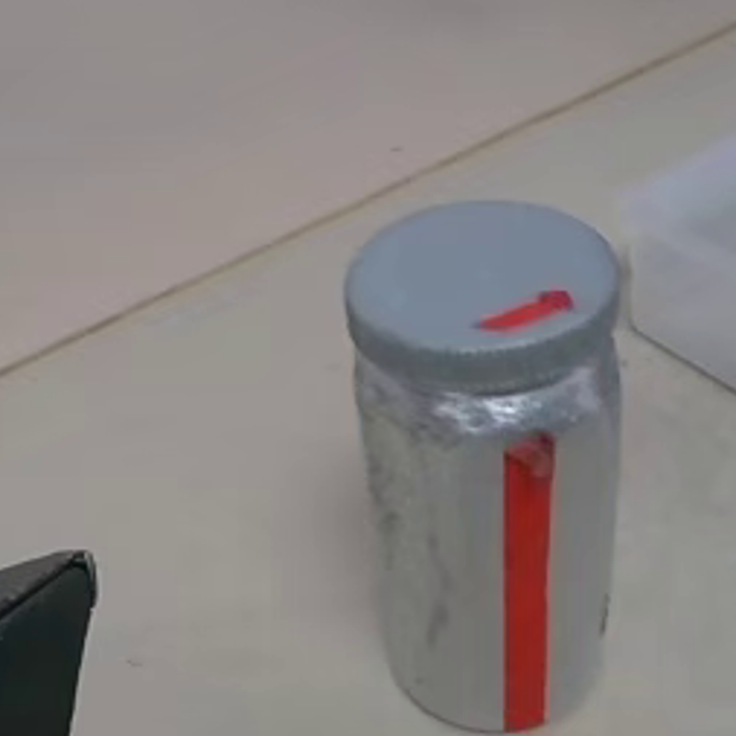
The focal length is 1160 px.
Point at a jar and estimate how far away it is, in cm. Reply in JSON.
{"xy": [487, 481], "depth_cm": 19.4}
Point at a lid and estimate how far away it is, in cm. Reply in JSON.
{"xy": [481, 304], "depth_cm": 18.7}
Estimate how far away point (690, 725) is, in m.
0.229
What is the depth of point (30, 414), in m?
0.323
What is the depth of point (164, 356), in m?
0.336
